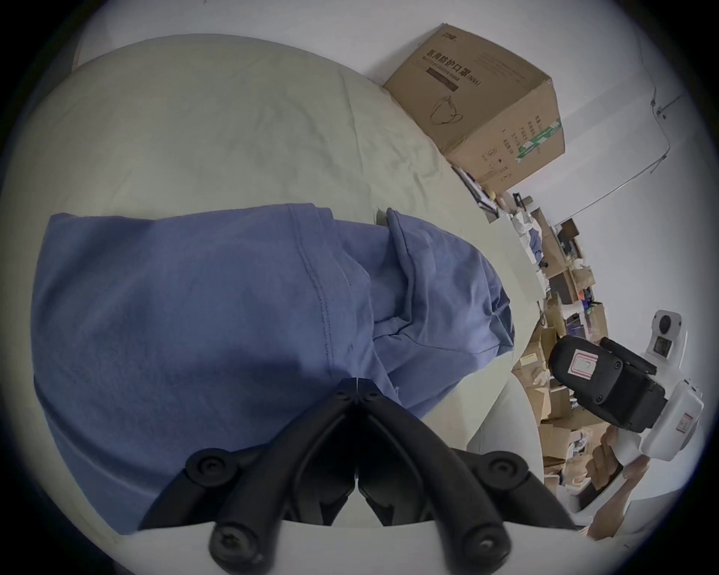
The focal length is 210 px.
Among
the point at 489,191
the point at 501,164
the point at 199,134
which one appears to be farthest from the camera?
the point at 489,191

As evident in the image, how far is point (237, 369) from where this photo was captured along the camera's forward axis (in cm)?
8.9

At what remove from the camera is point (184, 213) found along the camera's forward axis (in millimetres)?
100

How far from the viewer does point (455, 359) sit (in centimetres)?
17.1

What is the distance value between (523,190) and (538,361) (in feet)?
6.729

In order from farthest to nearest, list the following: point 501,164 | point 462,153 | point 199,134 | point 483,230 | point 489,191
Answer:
1. point 489,191
2. point 501,164
3. point 462,153
4. point 483,230
5. point 199,134

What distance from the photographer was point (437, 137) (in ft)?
1.891

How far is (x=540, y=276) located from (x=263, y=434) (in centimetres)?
87.4

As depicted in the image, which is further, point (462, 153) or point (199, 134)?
point (462, 153)

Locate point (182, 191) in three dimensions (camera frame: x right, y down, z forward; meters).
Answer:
(-0.121, -0.066, 0.102)

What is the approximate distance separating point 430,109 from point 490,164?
1.009 feet

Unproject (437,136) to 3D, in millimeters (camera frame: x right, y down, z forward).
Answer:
(265, -520, 574)

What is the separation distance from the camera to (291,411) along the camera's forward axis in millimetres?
97

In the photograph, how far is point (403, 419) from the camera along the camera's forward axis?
2.58 inches

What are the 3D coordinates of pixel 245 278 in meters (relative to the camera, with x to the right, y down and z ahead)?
(-0.059, -0.005, 0.100)

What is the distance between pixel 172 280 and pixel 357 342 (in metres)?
0.109

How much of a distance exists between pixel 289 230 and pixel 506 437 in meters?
0.380

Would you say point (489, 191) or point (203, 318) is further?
point (489, 191)

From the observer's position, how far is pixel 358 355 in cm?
12.2

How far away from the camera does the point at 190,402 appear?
0.072 meters

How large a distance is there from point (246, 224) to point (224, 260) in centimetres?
2.7

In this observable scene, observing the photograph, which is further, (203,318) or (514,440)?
(514,440)

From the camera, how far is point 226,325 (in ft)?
0.299
